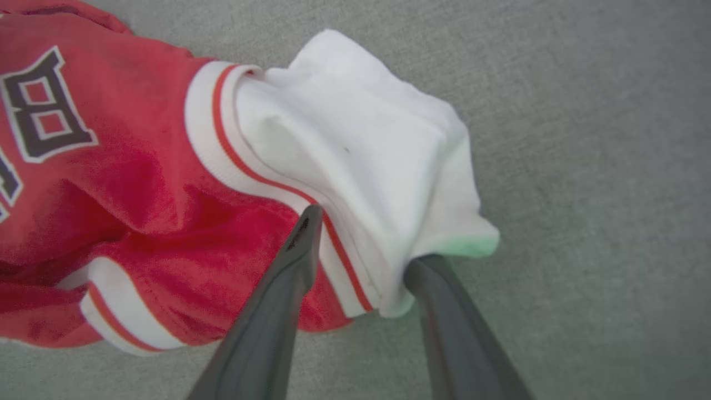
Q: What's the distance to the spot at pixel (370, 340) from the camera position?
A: About 109mm from the camera.
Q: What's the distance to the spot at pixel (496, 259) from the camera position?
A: About 102mm from the camera.
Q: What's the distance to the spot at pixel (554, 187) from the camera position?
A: About 99mm from the camera.
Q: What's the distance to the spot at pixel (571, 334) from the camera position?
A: About 93mm from the camera.
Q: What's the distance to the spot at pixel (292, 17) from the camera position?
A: About 136mm from the camera.
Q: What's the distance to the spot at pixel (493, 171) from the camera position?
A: About 104mm from the camera.
